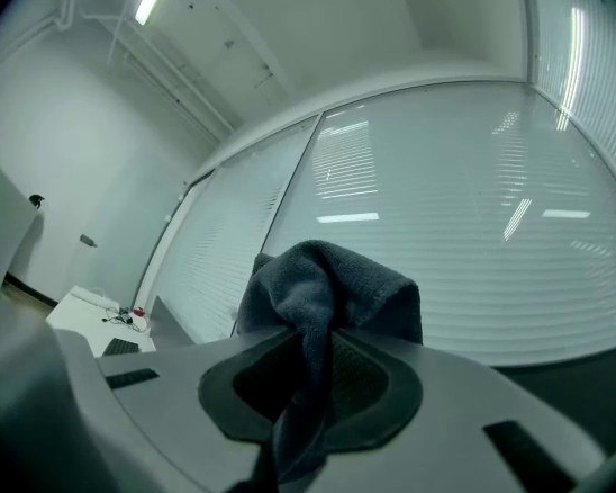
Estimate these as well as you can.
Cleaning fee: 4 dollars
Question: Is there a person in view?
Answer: No, there is no person in view.

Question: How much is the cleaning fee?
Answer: The cleaning fee is 4 dollars.

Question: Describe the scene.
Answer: A gripper holds a dark blue-grey cloth above a pale surface in a room with white walls. Behind it are large glass panels with blinds and reflections of the lights. A white table with a few small items and cables stands off to the left.

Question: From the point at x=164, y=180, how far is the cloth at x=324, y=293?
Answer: Estimated: 120.1 in.

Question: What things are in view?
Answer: Cloth, gripper, glass panels, blinds, white table, cables, ceiling light, pipes.

